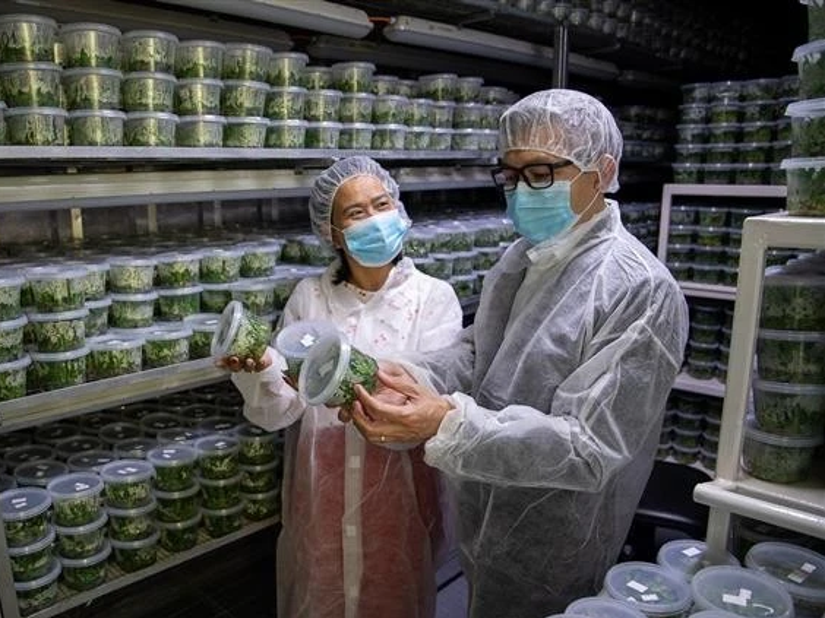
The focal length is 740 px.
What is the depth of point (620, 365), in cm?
105.3
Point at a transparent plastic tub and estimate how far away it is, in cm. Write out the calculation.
Pixel: (745, 595)
Endpoints: (694, 577), (793, 614)
Size in the image = √((793 - 694)² + (614 - 577)²) = 106 px
Real size ≈ 13.6 cm
Depth = focal length × real size / size in the image = 740 × 13.6 / 106 = 94.9 cm
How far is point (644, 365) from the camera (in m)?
1.055
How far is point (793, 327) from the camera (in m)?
0.974
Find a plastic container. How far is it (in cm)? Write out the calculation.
Pixel: (651, 593)
Endpoints: (612, 567), (685, 617)
Size in the image = √((685 - 612)² + (617 - 567)²) = 88 px
Real size ≈ 11.8 cm
Depth = focal length × real size / size in the image = 740 × 11.8 / 88 = 99.2 cm
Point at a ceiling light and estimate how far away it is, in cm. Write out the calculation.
Pixel: (489, 46)
Endpoints: (386, 28), (618, 72)
Size in the image = √((618 - 386)² + (72 - 28)²) = 236 px
Real size ≈ 63.7 cm
Depth = focal length × real size / size in the image = 740 × 63.7 / 236 = 199.7 cm
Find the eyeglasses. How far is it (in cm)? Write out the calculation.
Pixel: (527, 174)
Endpoints: (492, 177), (574, 162)
Size in the image = √((574 - 492)² + (177 - 162)²) = 83 px
Real size ≈ 13.5 cm
Depth = focal length × real size / size in the image = 740 × 13.5 / 83 = 120.4 cm
